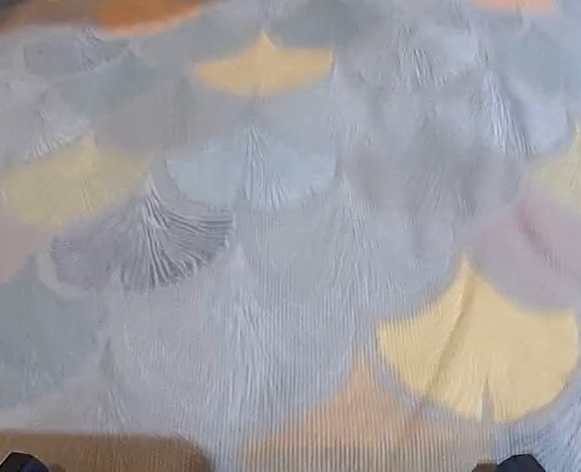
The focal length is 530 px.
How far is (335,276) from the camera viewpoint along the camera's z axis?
0.140 m

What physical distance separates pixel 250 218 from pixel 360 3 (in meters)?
0.134

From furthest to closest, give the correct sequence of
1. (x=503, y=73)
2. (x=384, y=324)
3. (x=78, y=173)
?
(x=503, y=73)
(x=78, y=173)
(x=384, y=324)

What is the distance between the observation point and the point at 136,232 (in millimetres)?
152

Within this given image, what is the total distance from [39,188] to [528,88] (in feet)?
0.616

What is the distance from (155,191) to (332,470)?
0.333ft

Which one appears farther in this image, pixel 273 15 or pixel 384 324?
pixel 273 15

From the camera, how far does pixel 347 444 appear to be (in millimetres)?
108

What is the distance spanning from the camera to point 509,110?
0.186 meters

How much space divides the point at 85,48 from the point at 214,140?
11.1cm

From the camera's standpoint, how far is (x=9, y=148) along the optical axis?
0.185 m

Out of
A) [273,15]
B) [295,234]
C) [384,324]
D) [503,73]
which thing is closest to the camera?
[384,324]

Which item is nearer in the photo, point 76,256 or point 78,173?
point 76,256

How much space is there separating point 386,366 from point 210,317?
0.149 feet

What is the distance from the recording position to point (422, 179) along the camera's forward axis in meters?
0.165

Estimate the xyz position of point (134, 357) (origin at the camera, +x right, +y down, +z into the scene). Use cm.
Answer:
(-3.8, 2.9, 12.3)

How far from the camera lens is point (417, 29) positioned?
21.0 cm

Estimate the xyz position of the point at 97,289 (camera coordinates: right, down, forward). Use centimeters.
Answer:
(-5.3, 1.4, 13.7)

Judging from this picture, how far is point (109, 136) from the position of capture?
0.186 metres

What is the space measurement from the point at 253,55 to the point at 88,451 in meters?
0.173

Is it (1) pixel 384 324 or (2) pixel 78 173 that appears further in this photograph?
(2) pixel 78 173

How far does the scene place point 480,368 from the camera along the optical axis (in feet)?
0.394

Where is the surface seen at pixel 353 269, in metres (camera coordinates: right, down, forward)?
(0.017, 0.009, 0.141)
